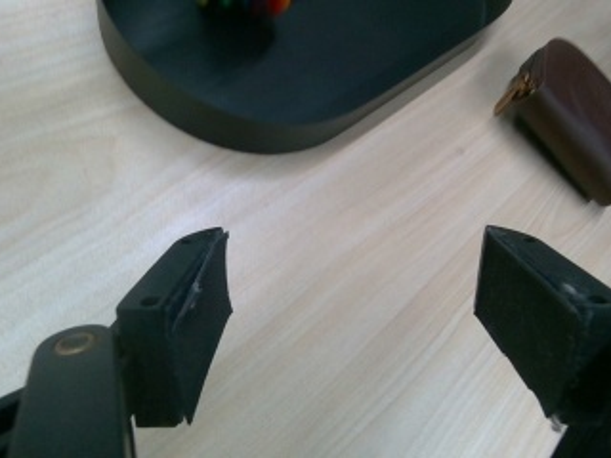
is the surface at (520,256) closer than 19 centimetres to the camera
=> yes
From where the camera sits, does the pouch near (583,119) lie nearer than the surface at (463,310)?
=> no
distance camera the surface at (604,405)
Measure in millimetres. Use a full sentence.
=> The surface at (604,405) lies at roughly 71 millimetres from the camera.
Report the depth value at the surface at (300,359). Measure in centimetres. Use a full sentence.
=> The distance from the camera to the surface at (300,359) is 18.3 centimetres.
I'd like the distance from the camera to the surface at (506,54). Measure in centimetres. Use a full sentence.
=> The estimated depth of the surface at (506,54) from the camera is 30.9 centimetres.
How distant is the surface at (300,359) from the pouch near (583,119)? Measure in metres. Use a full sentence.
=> The distance separating the pouch near (583,119) and the surface at (300,359) is roughly 0.228 metres.
